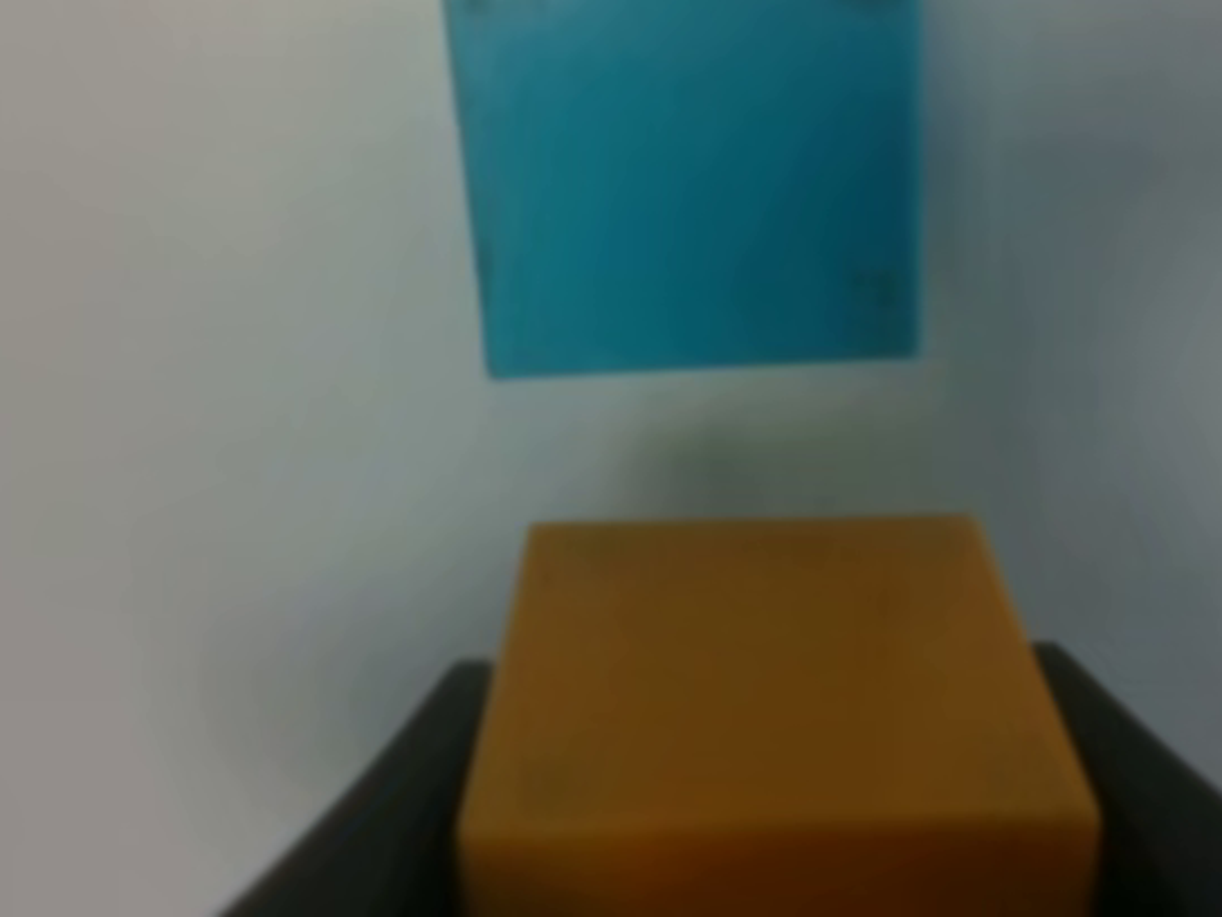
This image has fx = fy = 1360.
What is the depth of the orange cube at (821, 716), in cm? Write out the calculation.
True size ≈ 4.2 cm
Opposite edges: (484, 716), (1056, 716)
Apparent size = 1056 - 484 = 572 px
Depth = focal length × true size / apparent size = 1360 × 4.2 / 572 = 10.0 cm
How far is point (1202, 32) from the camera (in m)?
0.159
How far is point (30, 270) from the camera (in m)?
0.162
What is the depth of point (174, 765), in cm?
18.3
